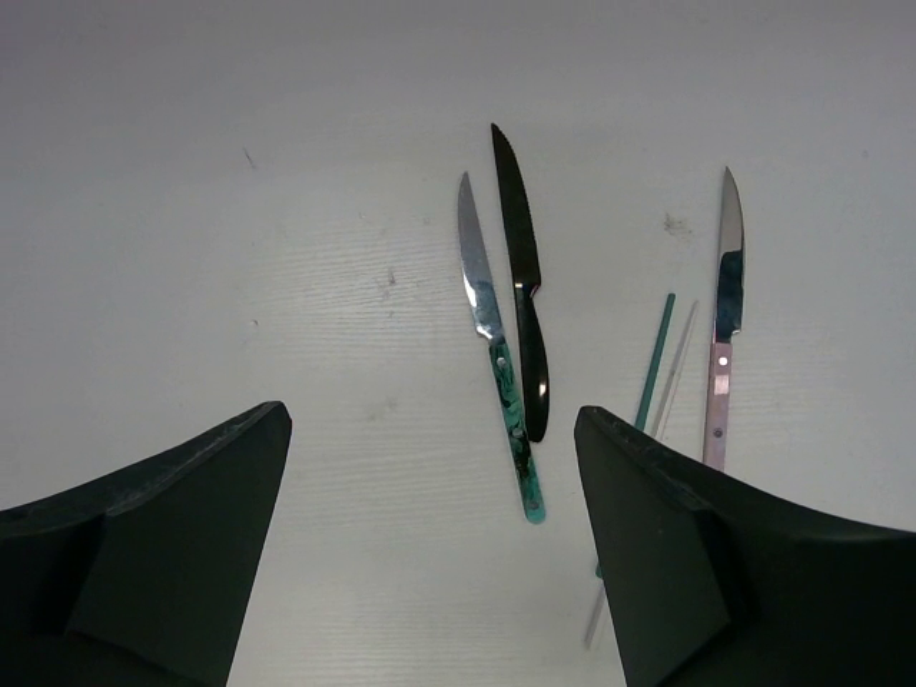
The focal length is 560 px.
### How far left or right should I steer the arm to line up with the green-handled knife at (501, 358)? A rough figure will do.
It's 4 centimeters to the right.

### By how much should the gripper move forward to bring its tips level with the green-handled knife at (501, 358)? A rough figure will do.
Something like 14 centimeters.

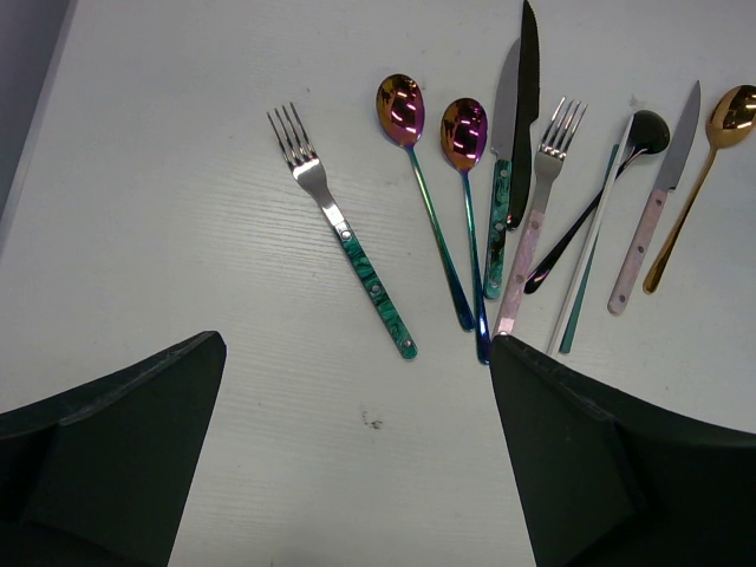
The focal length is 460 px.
### How far left or right should I steer the arm to line up with the pink-handled knife at (662, 190)? A rough figure will do.
It's 25 centimeters to the right.

### By how much should the gripper move forward to bring its tips level with the green-handled fork at (344, 236)? A rough figure will do.
Something like 17 centimeters.

